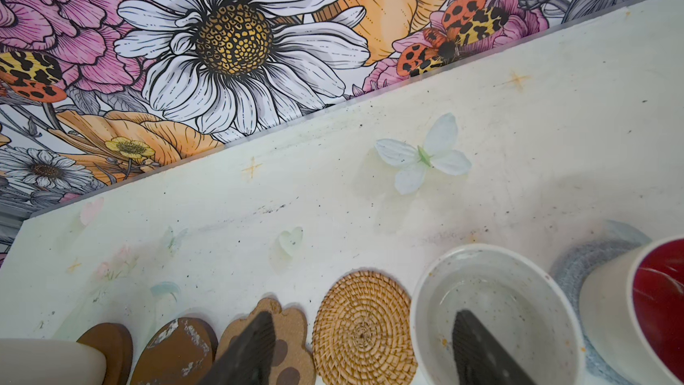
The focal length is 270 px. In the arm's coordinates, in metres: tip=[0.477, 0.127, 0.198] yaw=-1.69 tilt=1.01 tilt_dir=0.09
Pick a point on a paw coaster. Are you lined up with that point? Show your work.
Paw coaster: pixel (290, 376)
Where the gripper would land if lowered straight down: (406, 329)
Gap right in the picture: about -0.131 m
Gap up in the picture: about -0.035 m
Picture right, in the arm's axes = (cos(yaw), sin(yaw)) = (cos(-1.69), sin(-1.69)) = (-0.119, -0.993)
Picture up, in the arm's axes = (-sin(yaw), cos(yaw)) = (0.993, -0.119)
Move = gap right * picture right + gap up * picture up = -0.131 * (-0.119, -0.993) + (-0.035) * (0.993, -0.119) = (-0.019, 0.134) m
Target = tip + move = (0.477, 0.127) + (-0.019, 0.134) = (0.458, 0.261) m
Length of the move = sqrt((-0.019)^2 + 0.134^2) = 0.135 m
Lined up (within 0.02 m)? 0.135 >= 0.02, so no
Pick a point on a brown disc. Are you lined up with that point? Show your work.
Brown disc: pixel (111, 347)
Where the gripper would land if lowered straight down: (406, 329)
Gap right in the picture: about -0.382 m
Gap up in the picture: about -0.013 m
Picture right, in the arm's axes = (cos(yaw), sin(yaw)) = (cos(-1.69), sin(-1.69)) = (-0.119, -0.993)
Picture up, in the arm's axes = (-sin(yaw), cos(yaw)) = (0.993, -0.119)
Move = gap right * picture right + gap up * picture up = -0.382 * (-0.119, -0.993) + (-0.013) * (0.993, -0.119) = (0.033, 0.381) m
Target = tip + move = (0.477, 0.127) + (0.033, 0.381) = (0.510, 0.508) m
Length of the move = sqrt(0.033^2 + 0.381^2) = 0.382 m
Lined up (within 0.02 m)? 0.382 >= 0.02, so no
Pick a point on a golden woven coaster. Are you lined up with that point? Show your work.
Golden woven coaster: pixel (363, 333)
Where the gripper would land if lowered straight down: (406, 329)
Gap right in the picture: about -0.058 m
Gap up in the picture: about -0.002 m
Picture right, in the arm's axes = (cos(yaw), sin(yaw)) = (cos(-1.69), sin(-1.69)) = (-0.119, -0.993)
Picture up, in the arm's axes = (-sin(yaw), cos(yaw)) = (0.993, -0.119)
Move = gap right * picture right + gap up * picture up = -0.058 * (-0.119, -0.993) + (-0.002) * (0.993, -0.119) = (0.005, 0.058) m
Target = tip + move = (0.477, 0.127) + (0.005, 0.058) = (0.482, 0.185) m
Length of the move = sqrt(0.005^2 + 0.058^2) = 0.058 m
Lined up (within 0.02 m)? 0.058 >= 0.02, so no
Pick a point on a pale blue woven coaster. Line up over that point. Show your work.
Pale blue woven coaster: pixel (573, 274)
Where the gripper would land if lowered straight down: (406, 329)
Gap right in the picture: about 0.129 m
Gap up in the picture: about 0.038 m
Picture right, in the arm's axes = (cos(yaw), sin(yaw)) = (cos(-1.69), sin(-1.69)) = (-0.119, -0.993)
Picture up, in the arm's axes = (-sin(yaw), cos(yaw)) = (0.993, -0.119)
Move = gap right * picture right + gap up * picture up = 0.129 * (-0.119, -0.993) + 0.038 * (0.993, -0.119) = (0.022, -0.133) m
Target = tip + move = (0.477, 0.127) + (0.022, -0.133) = (0.499, -0.006) m
Length of the move = sqrt(0.022^2 + (-0.133)^2) = 0.135 m
Already lined up (within 0.02 m)? 0.135 >= 0.02, so no
